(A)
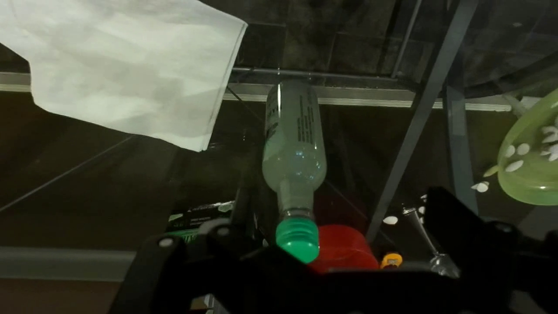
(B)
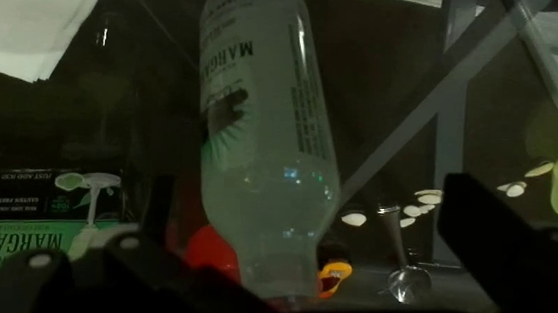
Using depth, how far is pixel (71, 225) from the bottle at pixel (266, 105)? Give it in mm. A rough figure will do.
186 mm.

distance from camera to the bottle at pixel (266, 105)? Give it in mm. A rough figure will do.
171 mm.

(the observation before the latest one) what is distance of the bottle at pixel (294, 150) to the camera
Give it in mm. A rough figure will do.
221 mm.

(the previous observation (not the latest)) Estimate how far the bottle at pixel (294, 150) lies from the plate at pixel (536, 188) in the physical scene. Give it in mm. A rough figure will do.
313 mm.

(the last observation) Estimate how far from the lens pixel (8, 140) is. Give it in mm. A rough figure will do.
315 mm.

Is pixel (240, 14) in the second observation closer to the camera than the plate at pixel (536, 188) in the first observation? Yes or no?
Yes.

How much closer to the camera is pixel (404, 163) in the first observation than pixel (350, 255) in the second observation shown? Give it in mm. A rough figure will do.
118 mm.

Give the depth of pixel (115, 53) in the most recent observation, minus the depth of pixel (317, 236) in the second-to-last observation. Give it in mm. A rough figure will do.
76 mm.

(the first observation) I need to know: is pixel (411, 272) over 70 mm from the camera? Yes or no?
Yes.

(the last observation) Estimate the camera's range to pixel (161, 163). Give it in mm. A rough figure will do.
349 mm.

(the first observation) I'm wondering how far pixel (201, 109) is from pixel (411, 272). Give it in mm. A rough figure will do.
252 mm.

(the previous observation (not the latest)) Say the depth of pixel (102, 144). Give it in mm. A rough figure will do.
370 mm.

